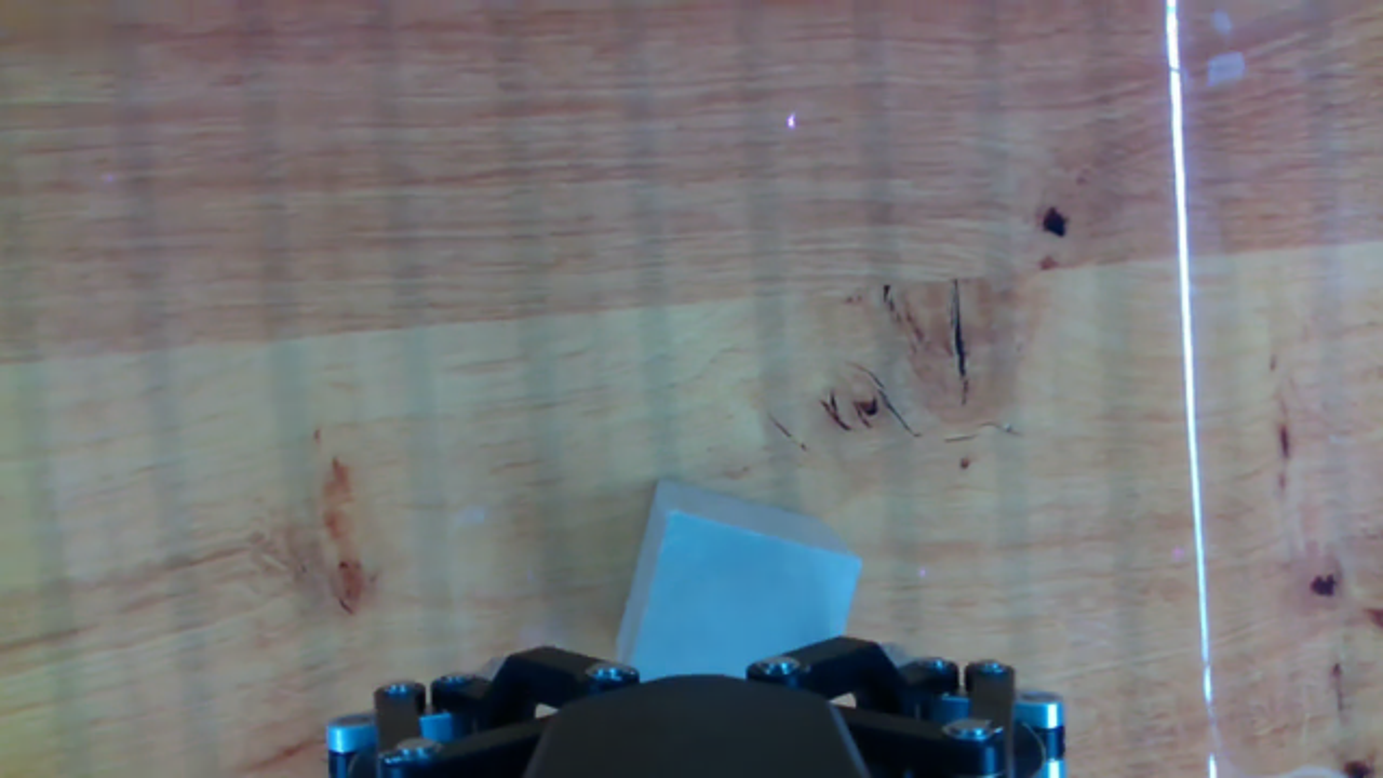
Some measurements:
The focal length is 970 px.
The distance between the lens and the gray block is 27.2 cm.
